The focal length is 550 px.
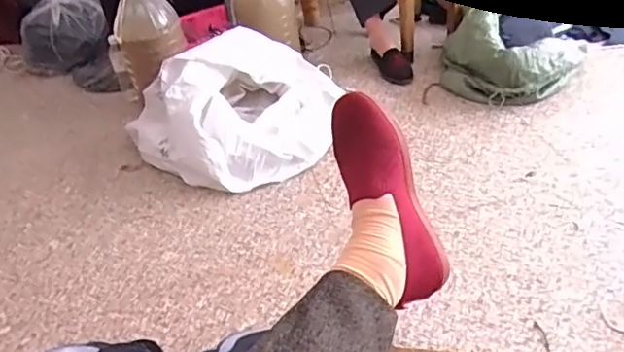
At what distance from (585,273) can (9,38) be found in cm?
214.1

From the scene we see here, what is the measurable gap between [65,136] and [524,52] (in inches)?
52.29

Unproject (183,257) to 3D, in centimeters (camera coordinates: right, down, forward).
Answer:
(-28.0, 17.6, 119.3)

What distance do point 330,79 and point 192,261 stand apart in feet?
2.29

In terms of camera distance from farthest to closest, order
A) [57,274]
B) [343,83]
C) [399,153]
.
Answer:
[343,83]
[57,274]
[399,153]

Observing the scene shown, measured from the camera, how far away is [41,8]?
1738 mm

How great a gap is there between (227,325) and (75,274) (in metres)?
0.37

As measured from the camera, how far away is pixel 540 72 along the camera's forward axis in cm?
149.3

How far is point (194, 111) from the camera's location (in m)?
1.33

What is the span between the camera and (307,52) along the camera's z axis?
5.970 feet

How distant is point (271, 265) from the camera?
3.815 feet

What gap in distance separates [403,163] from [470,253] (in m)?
0.61

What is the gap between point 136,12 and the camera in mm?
1502

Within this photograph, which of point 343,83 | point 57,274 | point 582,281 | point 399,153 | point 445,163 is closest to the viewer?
point 399,153

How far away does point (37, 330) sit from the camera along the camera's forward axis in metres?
1.06

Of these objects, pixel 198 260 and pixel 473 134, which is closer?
pixel 198 260

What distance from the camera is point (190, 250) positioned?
1.21 metres

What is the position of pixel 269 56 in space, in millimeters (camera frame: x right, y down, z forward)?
(-123, -345, 1592)

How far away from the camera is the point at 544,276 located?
106.8cm

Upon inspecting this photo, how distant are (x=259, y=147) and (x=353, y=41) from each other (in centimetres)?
80.5

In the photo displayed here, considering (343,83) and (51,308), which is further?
(343,83)

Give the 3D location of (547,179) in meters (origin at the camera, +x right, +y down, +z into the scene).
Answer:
(0.550, 0.008, 1.282)

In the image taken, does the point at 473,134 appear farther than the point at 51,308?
Yes
